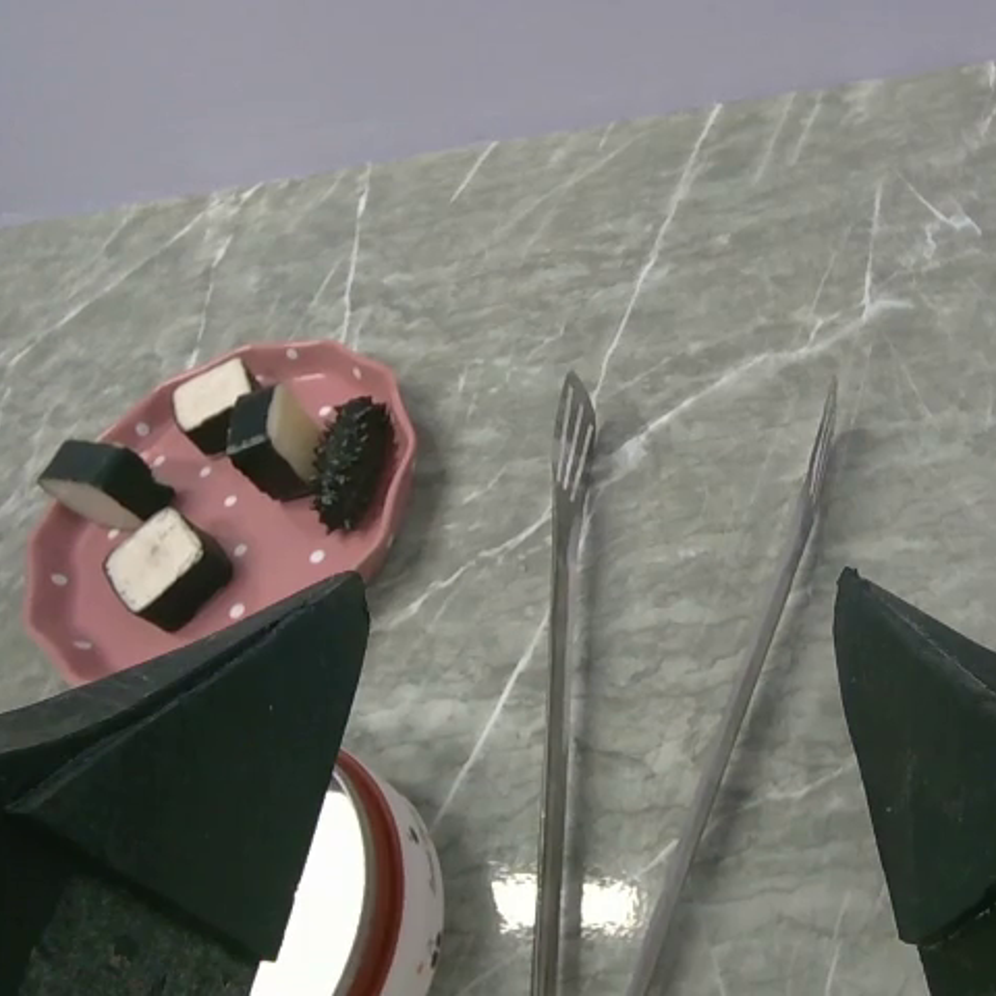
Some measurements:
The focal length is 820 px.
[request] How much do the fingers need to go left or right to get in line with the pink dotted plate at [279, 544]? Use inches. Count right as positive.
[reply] -6.0
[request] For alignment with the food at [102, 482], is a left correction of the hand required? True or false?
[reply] true
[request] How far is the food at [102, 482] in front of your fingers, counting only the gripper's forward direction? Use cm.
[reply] 15.4
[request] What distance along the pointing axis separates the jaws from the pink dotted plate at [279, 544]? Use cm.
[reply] 13.8
